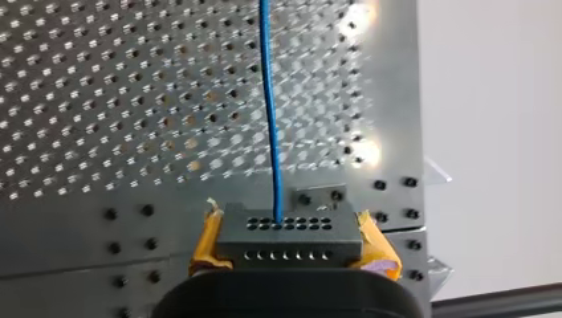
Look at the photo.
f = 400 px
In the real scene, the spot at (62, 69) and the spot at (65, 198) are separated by 109 mm, point to point.
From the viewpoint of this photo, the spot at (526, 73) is 402 mm away.
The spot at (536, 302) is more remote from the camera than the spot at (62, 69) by 100 mm.
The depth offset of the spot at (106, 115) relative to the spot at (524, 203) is -77 mm.
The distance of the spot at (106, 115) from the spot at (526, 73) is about 404 mm.
